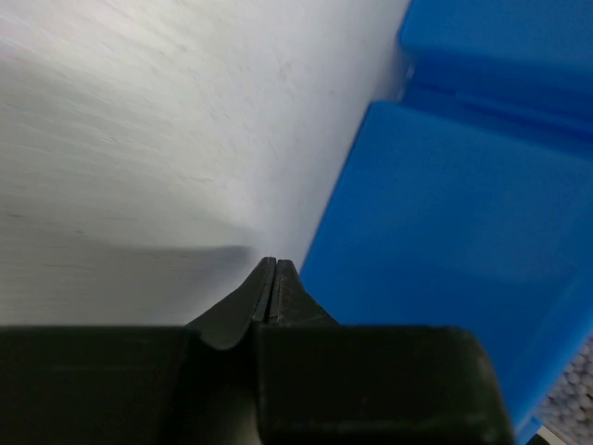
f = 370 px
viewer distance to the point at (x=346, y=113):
163 mm
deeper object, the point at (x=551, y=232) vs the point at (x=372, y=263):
the point at (x=372, y=263)
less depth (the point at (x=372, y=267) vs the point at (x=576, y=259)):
the point at (x=576, y=259)
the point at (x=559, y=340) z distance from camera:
106 mm
